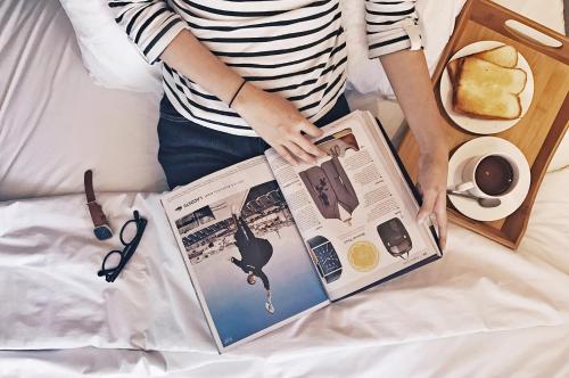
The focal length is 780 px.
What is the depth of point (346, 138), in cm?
133.5
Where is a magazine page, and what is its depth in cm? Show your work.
Location: (244, 252)
Edges: (212, 174), (271, 329)
Apparent size = √((271 - 212)² + (329 - 174)²) = 166 px
Real size ≈ 28.2 cm
Depth = focal length · real size / apparent size = 780 · 28.2 / 166 = 132.5 cm
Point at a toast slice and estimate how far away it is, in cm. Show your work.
Location: (487, 90)
Edges: (455, 81), (519, 98)
Apparent size = √((519 - 455)² + (98 - 81)²) = 66 px
Real size ≈ 12.3 cm
Depth = focal length · real size / apparent size = 780 · 12.3 / 66 = 145.4 cm
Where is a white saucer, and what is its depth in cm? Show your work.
Location: (478, 122)
Edges: (452, 118), (527, 62)
Apparent size = √((527 - 452)² + (118 - 62)²) = 94 px
Real size ≈ 17.6 cm
Depth = focal length · real size / apparent size = 780 · 17.6 / 94 = 146.0 cm
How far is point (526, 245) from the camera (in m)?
1.472
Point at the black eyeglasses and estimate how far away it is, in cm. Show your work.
Location: (128, 251)
Edges: (106, 279), (141, 218)
Apparent size = √((141 - 106)² + (279 - 218)²) = 70 px
Real size ≈ 12.8 cm
Depth = focal length · real size / apparent size = 780 · 12.8 / 70 = 142.6 cm
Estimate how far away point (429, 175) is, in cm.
131.0
